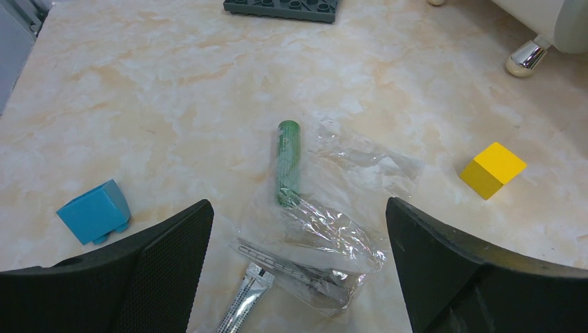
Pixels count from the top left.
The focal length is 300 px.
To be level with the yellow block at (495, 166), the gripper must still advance 5 cm.
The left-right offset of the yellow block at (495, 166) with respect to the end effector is 13 cm to the right.
